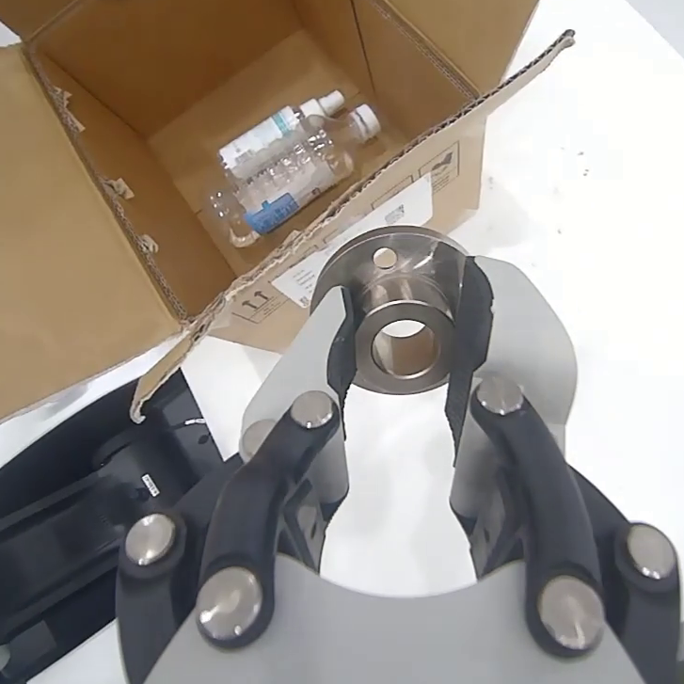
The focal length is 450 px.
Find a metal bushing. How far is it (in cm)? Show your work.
Position in the image: (400, 275)
Edges: (373, 391), (396, 227)
Size in the image = √((396 − 373)² + (391 − 227)²) = 166 px
Physical size ≈ 4.8 cm
Distance from the camera = focal length × physical size / size in the image = 450 × 4.8 / 166 = 13.0 cm
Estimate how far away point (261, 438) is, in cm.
8.3
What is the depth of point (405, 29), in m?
0.315
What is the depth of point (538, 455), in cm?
7.6
